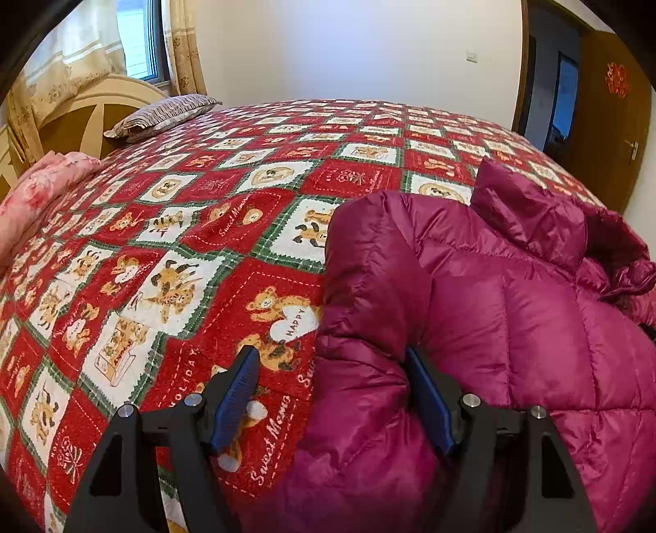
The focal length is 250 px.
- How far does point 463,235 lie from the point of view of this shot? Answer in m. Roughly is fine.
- 0.15 m from the camera.
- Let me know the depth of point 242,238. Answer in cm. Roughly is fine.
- Depth: 19 cm.
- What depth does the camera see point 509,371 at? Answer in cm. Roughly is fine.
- Somewhere near 9 cm.
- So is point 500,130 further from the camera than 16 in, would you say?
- yes
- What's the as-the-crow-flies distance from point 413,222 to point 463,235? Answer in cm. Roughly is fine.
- That's roughly 4 cm.
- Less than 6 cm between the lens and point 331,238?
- no
